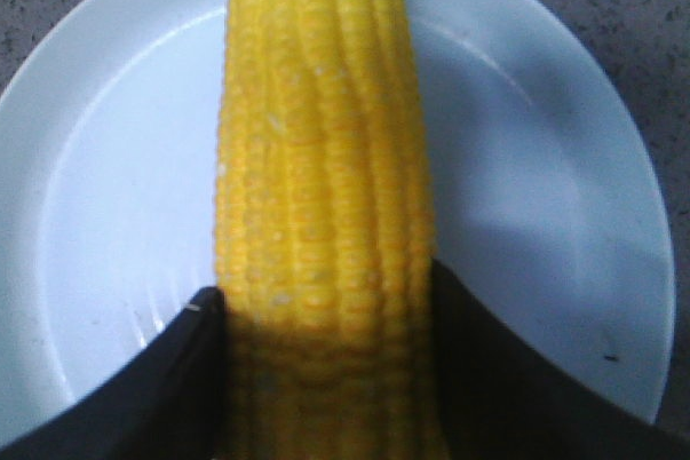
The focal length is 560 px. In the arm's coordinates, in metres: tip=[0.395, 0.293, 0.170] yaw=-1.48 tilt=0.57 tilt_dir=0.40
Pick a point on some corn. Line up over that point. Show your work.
Corn: at (325, 228)
Where the gripper would land: (334, 326)
Offset right in the image ≈ 0.003 m
Offset up in the image ≈ 0.019 m
Image right, in the arm's axes = (cos(yaw), sin(yaw)) = (cos(-1.48), sin(-1.48)) = (0.091, -0.996)
Image up, in the arm's axes = (-sin(yaw), cos(yaw)) = (0.996, 0.091)
Move = offset right · image right + offset up · image up = 0.003 · (0.091, -0.996) + 0.019 · (0.996, 0.091) = (0.019, -0.001) m
Goal = tip + move = (0.395, 0.293) + (0.019, -0.001) = (0.414, 0.292) m
Length of the move = √(0.019² + (-0.001)²) = 0.019 m
Lined up already (within 0.02 m)? 0.019 < 0.02, so yes
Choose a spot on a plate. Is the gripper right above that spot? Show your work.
Plate: at (86, 228)
Where the gripper would land: (334, 326)
Offset right in the image ≈ -0.082 m
Offset up in the image ≈ 0.026 m
Image right, in the arm's axes = (cos(yaw), sin(yaw)) = (cos(-1.48), sin(-1.48)) = (0.091, -0.996)
Image up, in the arm's axes = (-sin(yaw), cos(yaw)) = (0.996, 0.091)
Move = offset right · image right + offset up · image up = -0.082 · (0.091, -0.996) + 0.026 · (0.996, 0.091) = (0.018, 0.084) m
Goal = tip + move = (0.395, 0.293) + (0.018, 0.084) = (0.413, 0.377) m
Length of the move = √(0.018² + 0.084²) = 0.086 m
Lined up (within 0.02 m)? 0.086 ≥ 0.02, so no
